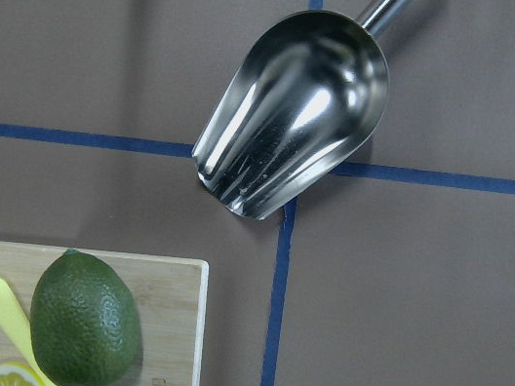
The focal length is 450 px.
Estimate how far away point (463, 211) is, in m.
0.325
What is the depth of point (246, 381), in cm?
33.6
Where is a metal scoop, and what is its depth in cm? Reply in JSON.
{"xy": [302, 102], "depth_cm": 30.7}
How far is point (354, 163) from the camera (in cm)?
33.1
